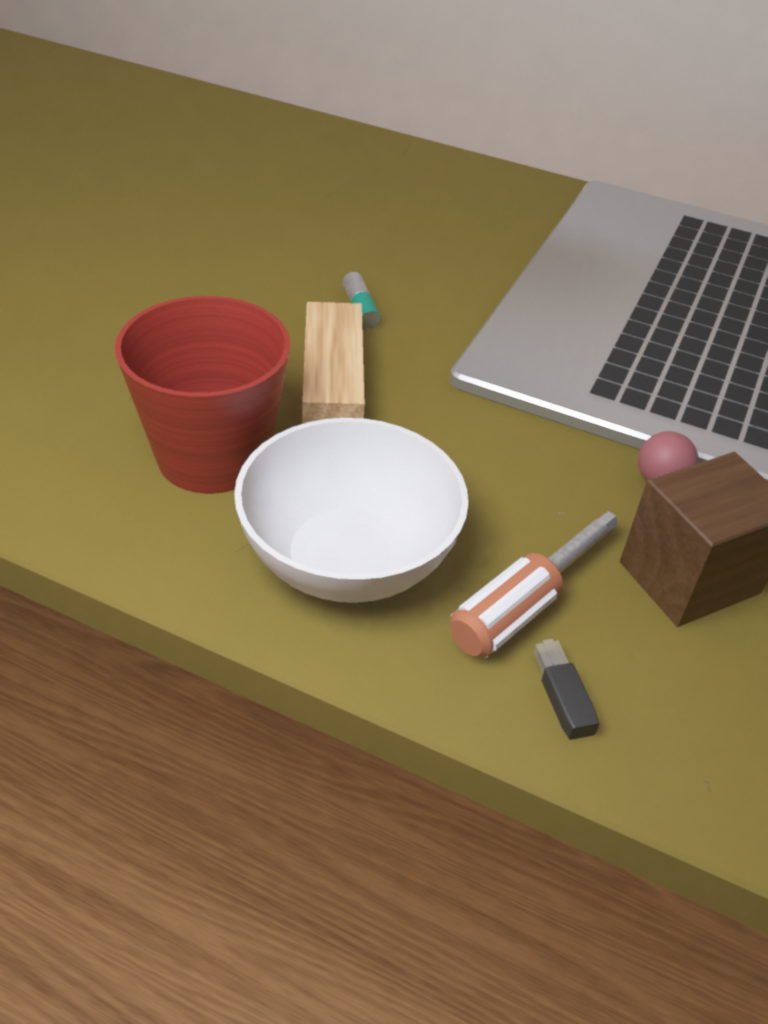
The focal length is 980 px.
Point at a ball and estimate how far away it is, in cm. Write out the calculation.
Location: (666, 454)
Edges: (638, 461), (692, 443)
Apparent span = √((692 - 638)² + (461 - 443)²) = 57 px
Actual span ≈ 3.1 cm
Distance = focal length × actual span / apparent span = 980 × 3.1 / 57 = 53.3 cm
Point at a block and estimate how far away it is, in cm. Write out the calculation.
Location: (333, 362)
Edges: (304, 363), (362, 363)
Apparent span = 362 - 304 = 58 px
Actual span ≈ 3.4 cm
Distance = focal length × actual span / apparent span = 980 × 3.4 / 58 = 57.4 cm
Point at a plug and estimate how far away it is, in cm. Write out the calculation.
Location: (566, 691)
Edges: (543, 640), (586, 736)
Apparent span = √((586 - 543)² + (736 - 640)²) = 105 px
Actual span ≈ 5.0 cm
Distance = focal length × actual span / apparent span = 980 × 5.0 / 105 = 46.7 cm
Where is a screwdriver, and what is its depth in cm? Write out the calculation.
Location: (519, 593)
Edges: (519, 559), (553, 600)
Apparent span = √((553 - 519)² + (600 - 559)²) = 53 px
Actual span ≈ 2.6 cm
Distance = focal length × actual span / apparent span = 980 × 2.6 / 53 = 48.1 cm
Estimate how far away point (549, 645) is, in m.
0.462
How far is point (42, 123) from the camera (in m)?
0.855
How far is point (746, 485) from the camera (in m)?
0.477
